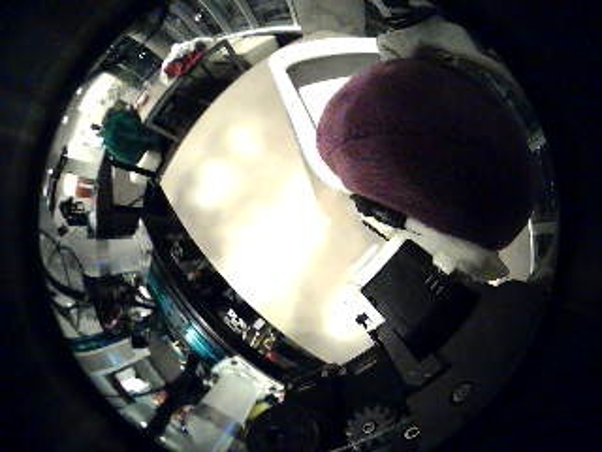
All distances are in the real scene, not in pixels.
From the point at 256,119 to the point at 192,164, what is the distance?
0.218 m

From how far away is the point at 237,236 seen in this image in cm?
28.6

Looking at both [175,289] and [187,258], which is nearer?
[175,289]

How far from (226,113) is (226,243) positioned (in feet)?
1.196

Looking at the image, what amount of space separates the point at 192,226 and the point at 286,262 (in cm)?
26.1

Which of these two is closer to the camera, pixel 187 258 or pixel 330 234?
pixel 330 234

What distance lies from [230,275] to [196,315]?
13.1cm

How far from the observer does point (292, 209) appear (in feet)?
0.877

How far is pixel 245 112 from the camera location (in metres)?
0.304

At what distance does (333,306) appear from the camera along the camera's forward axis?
24.5 cm

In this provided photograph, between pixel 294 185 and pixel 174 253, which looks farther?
pixel 174 253

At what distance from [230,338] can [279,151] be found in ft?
1.405

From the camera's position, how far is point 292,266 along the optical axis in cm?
26.3

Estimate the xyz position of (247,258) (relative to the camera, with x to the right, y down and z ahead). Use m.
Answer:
(-0.105, 0.074, 0.280)

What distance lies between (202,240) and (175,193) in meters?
0.186

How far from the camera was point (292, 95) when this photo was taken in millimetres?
147

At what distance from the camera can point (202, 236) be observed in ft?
1.001

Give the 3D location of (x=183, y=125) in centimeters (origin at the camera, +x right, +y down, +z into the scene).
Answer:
(-128.4, -109.8, 108.7)

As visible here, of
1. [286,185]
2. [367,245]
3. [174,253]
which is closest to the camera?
[367,245]

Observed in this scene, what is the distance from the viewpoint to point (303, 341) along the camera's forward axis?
0.251 m

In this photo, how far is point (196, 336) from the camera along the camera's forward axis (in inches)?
9.71

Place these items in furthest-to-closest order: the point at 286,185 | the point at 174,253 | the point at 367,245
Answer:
the point at 174,253, the point at 286,185, the point at 367,245

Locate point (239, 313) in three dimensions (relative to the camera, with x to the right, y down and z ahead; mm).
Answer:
(-137, 212, 284)
